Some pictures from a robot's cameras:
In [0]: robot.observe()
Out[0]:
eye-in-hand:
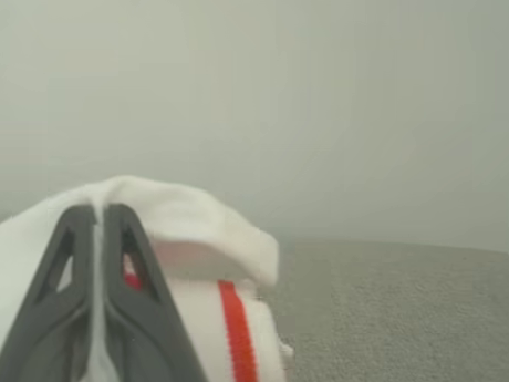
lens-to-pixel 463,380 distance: 32.3 centimeters
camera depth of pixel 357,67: 50.4 centimeters
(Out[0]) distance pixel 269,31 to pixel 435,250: 22.0 centimeters
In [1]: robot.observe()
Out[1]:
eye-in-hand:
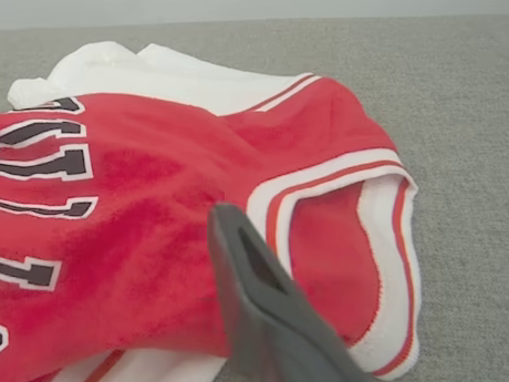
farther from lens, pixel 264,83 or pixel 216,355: pixel 264,83
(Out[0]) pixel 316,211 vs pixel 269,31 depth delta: 9.9 centimeters
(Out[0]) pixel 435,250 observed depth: 47.0 centimeters
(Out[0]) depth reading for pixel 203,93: 49.3 centimeters
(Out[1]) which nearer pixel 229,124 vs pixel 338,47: pixel 229,124
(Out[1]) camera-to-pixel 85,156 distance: 18.1 centimeters
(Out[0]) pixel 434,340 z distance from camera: 34.8 centimeters
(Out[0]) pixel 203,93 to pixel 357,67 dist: 13.4 centimeters
